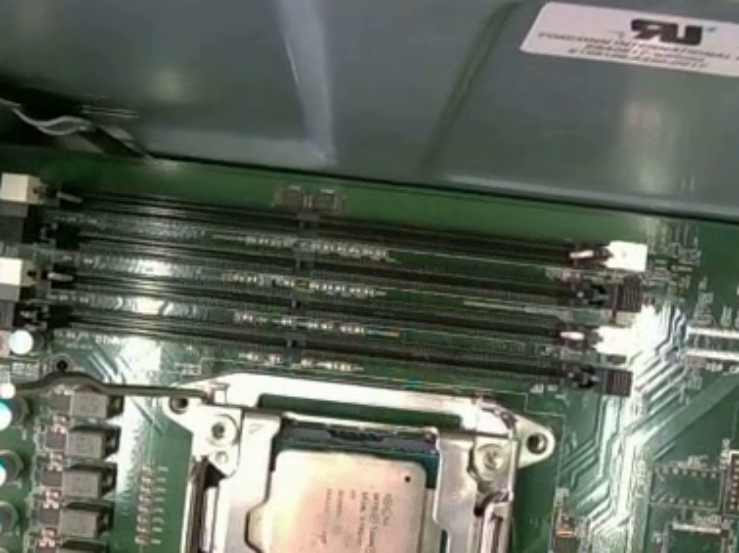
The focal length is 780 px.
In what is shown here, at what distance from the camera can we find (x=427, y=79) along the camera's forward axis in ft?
0.386

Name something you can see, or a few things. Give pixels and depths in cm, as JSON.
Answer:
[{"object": "cpu cover", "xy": [223, 518], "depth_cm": 19.2}, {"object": "thin lever rod", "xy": [151, 389], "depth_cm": 18.8}]

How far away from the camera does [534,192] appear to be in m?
0.200

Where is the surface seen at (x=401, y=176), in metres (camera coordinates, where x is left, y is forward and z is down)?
(-0.008, 0.195, -0.025)

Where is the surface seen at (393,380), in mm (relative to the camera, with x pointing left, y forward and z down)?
(-6, 200, 27)

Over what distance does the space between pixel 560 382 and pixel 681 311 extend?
0.038 metres

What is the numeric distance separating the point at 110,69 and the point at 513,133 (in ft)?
0.252

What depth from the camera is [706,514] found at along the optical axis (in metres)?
0.202

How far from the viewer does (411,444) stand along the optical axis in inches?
7.74

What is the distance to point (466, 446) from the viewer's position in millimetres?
195

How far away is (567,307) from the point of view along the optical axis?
200 millimetres

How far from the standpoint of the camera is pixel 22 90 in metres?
0.169

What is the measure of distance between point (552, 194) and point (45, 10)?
12.6 cm

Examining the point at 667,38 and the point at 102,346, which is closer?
the point at 667,38

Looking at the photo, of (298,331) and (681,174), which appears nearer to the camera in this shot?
(681,174)

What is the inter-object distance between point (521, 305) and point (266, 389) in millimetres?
69

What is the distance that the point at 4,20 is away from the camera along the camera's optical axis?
0.410ft

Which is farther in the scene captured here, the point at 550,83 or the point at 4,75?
the point at 4,75
